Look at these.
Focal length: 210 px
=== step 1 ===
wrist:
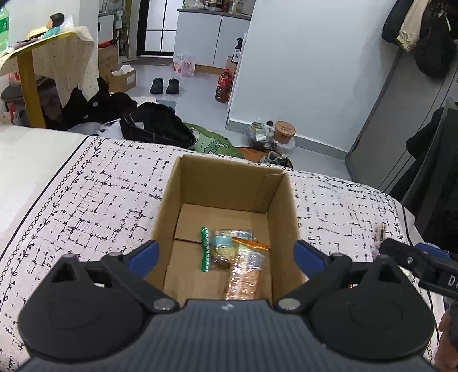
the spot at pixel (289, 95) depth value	1.162 m
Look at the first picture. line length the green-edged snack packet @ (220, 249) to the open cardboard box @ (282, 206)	0.098 m
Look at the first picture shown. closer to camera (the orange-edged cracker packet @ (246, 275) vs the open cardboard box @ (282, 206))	The orange-edged cracker packet
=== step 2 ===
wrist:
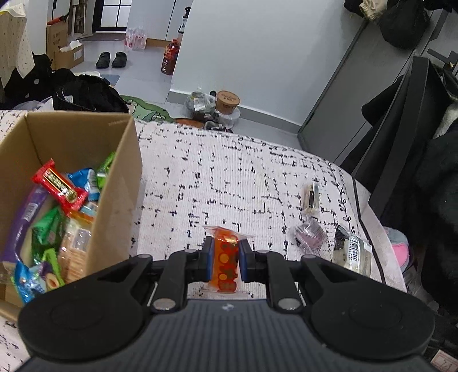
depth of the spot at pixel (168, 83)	1.315 m
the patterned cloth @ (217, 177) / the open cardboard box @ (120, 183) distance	0.155 m
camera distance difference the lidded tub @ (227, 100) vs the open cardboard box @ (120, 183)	0.920 m
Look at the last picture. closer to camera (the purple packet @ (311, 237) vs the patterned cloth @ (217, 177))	The purple packet
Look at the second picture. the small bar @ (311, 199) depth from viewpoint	0.292 m
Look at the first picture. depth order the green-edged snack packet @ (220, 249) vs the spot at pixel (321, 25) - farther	The spot at pixel (321, 25)
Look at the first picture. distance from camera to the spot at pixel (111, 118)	1.084 m
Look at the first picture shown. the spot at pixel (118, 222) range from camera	0.295 m
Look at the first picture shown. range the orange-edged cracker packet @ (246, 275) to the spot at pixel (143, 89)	1.855 m
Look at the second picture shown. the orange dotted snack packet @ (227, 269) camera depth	0.132 m
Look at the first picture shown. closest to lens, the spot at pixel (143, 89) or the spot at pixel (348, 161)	The spot at pixel (348, 161)
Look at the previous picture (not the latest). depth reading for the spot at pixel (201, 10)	1.589 m
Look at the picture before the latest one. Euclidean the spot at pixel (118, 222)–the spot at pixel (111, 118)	1.060 m
